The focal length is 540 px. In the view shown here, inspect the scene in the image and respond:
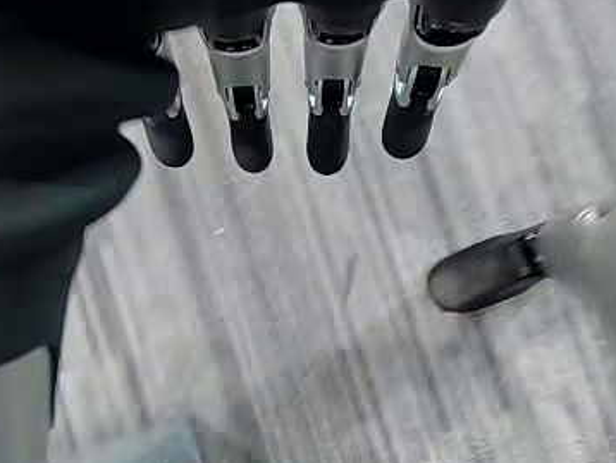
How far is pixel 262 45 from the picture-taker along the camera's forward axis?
5.84 inches

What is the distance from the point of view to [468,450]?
58.0 cm

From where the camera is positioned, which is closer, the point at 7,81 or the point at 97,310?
the point at 7,81

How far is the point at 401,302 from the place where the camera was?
1.977ft

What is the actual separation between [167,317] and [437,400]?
321mm

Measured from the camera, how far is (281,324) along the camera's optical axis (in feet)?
2.00

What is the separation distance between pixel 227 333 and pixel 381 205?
22.6 centimetres

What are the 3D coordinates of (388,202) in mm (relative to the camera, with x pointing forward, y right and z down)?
(615, 88, -32)

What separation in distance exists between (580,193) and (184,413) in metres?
0.50

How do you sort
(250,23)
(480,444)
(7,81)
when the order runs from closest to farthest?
(7,81) < (250,23) < (480,444)

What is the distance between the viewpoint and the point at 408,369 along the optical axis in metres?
0.59

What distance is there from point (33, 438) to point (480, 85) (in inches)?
24.67

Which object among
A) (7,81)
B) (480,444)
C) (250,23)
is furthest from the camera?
(480,444)

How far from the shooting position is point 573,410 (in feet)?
1.89

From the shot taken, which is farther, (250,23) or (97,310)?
(97,310)

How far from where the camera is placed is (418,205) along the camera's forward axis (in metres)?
0.61

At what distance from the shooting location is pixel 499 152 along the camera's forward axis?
0.61m

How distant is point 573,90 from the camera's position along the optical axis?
0.62 m

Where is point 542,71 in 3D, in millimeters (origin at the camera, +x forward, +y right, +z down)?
(622, 250, -169)

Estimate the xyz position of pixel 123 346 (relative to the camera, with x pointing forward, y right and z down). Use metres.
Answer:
(0.623, -0.220, 0.136)

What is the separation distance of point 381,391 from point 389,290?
114mm

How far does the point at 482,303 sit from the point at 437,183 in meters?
0.14
